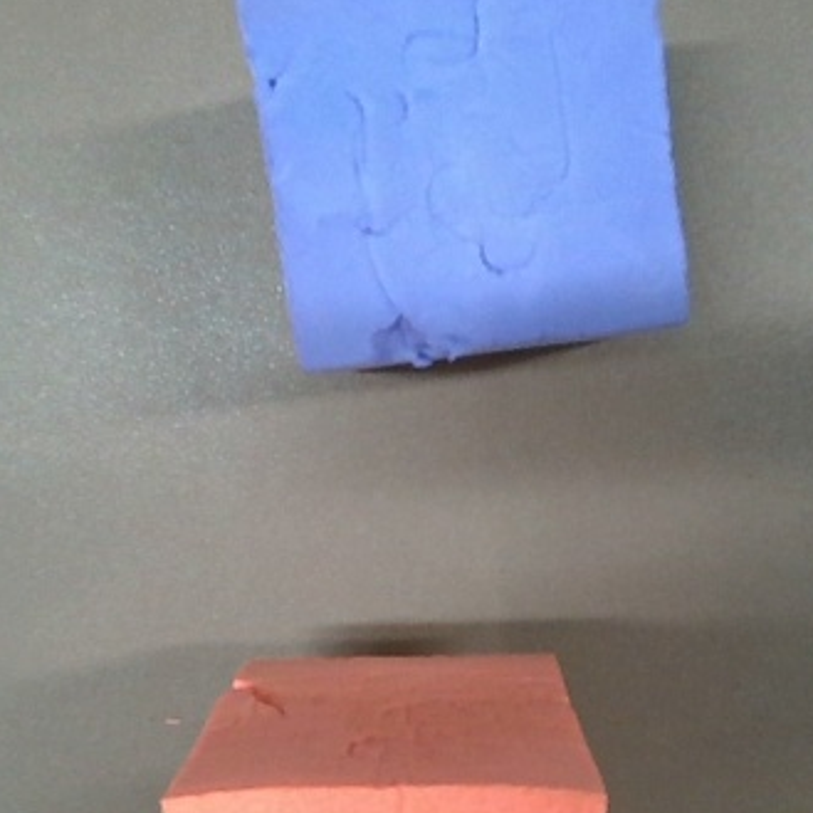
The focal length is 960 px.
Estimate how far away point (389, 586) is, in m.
0.214
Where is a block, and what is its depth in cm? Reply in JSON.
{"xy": [465, 119], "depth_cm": 14.2}
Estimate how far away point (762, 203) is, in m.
0.199
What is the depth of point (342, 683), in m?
0.179
